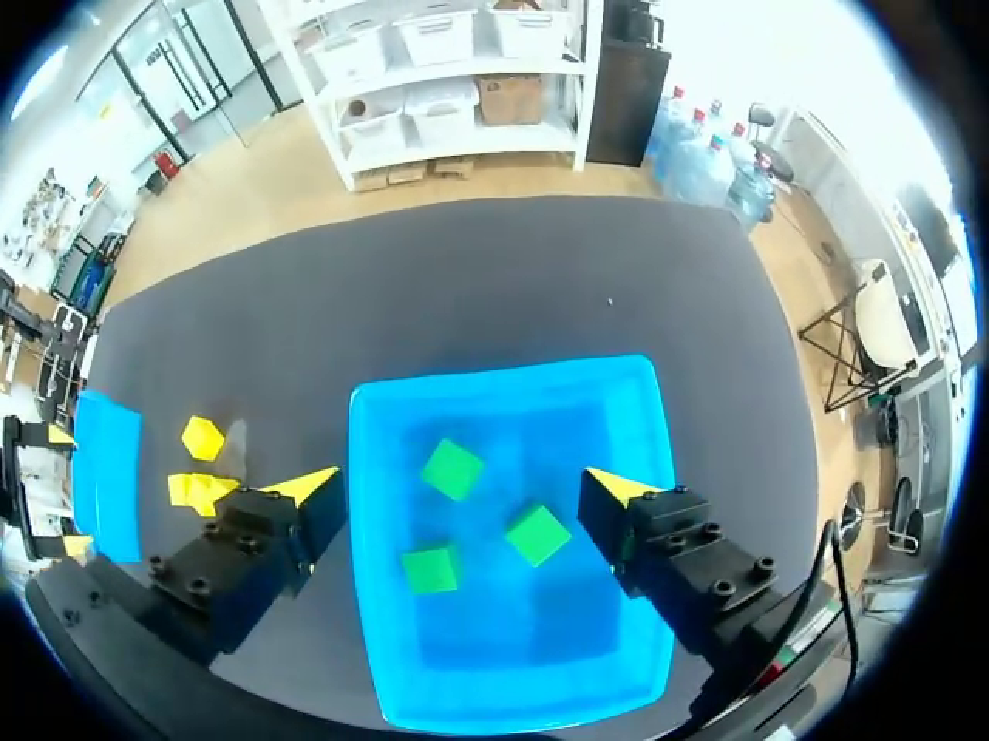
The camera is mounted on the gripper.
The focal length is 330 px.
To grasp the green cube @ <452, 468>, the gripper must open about three centimetres.
